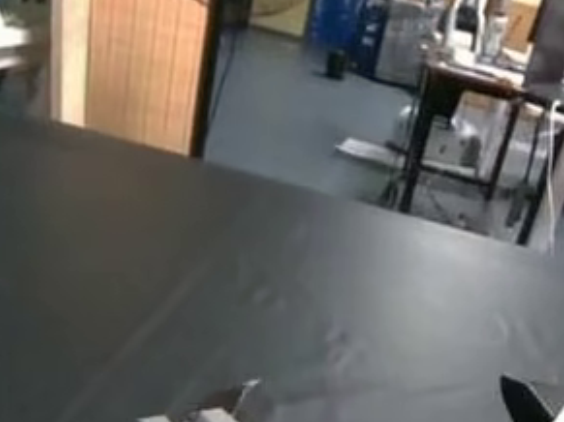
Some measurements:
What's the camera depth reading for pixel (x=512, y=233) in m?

3.10 m

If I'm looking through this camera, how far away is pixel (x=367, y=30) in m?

6.47 m

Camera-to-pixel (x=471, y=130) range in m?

3.86 m

